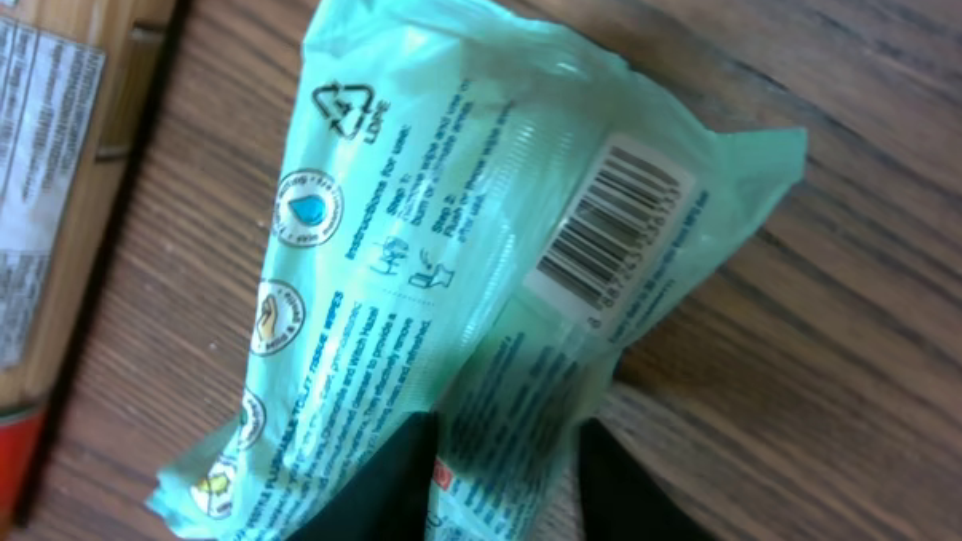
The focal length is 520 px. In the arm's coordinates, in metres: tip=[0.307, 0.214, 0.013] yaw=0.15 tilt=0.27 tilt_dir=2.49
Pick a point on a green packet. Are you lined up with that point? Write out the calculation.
Green packet: pixel (516, 200)
Where the gripper would land: (505, 441)
Offset right in the picture ≈ 0.003 m
Offset up in the picture ≈ 0.045 m
Picture right, in the arm's axes = (cos(yaw), sin(yaw)) = (cos(0.15), sin(0.15)) = (0.989, 0.149)
Picture up, in the arm's axes = (-sin(yaw), cos(yaw)) = (-0.149, 0.989)
Move = offset right × picture right + offset up × picture up = 0.003 × (0.989, 0.149) + 0.045 × (-0.149, 0.989) = (-0.004, 0.045) m
Goal = tip + move = (0.307, 0.214) + (-0.004, 0.045) = (0.303, 0.259) m
Length of the move = √((-0.004)² + 0.045²) = 0.045 m
Lined up (within 0.02 m)? 0.045 ≥ 0.02, so no
